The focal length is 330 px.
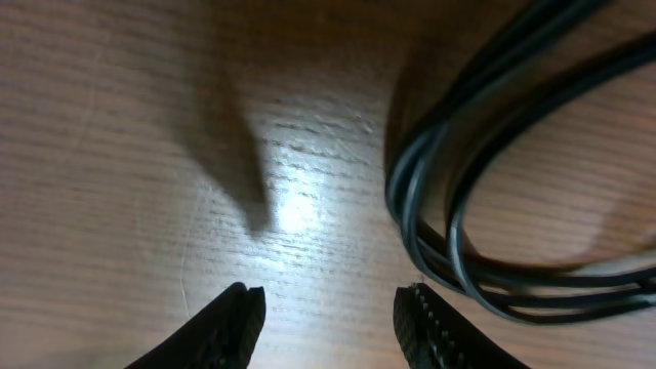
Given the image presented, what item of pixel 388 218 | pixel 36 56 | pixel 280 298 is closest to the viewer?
pixel 36 56

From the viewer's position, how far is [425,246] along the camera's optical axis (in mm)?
105

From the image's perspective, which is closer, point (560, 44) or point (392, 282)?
point (560, 44)

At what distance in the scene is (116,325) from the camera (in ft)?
0.419

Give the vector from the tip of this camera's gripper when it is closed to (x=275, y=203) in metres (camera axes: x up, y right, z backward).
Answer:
(0.028, -0.015, -0.002)

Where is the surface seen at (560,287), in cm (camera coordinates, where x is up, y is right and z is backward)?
(-3.9, 8.7, -12.5)

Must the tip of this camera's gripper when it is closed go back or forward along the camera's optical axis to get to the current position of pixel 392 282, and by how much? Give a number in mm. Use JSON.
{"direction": "forward", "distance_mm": 26}

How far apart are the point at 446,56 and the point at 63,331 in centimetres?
16.5

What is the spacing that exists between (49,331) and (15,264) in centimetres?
3.8

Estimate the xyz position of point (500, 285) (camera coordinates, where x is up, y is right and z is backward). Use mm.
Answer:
(-37, 63, -122)

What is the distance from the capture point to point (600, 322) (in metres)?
0.145

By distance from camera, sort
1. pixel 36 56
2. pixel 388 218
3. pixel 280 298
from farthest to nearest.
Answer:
pixel 280 298, pixel 388 218, pixel 36 56

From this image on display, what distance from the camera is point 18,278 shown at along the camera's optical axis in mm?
110

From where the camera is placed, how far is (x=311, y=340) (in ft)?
0.461

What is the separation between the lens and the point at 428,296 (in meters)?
0.084

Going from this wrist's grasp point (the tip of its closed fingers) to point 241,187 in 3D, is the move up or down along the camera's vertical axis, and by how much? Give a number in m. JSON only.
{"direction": "up", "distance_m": 0.033}

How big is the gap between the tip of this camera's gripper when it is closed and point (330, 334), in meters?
0.052

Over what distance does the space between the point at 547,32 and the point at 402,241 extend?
6.8 centimetres

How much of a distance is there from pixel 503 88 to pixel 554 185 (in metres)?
0.039

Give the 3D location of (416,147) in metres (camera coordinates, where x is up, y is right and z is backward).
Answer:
(0.010, 0.022, -0.086)

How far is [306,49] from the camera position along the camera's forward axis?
0.240 feet

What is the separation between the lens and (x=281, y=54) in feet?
0.241

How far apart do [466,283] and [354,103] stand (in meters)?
0.073

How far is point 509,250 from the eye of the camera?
0.375 feet

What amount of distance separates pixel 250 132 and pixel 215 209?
28 mm

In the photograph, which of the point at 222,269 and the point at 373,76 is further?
the point at 222,269

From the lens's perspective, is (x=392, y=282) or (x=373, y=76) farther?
(x=392, y=282)
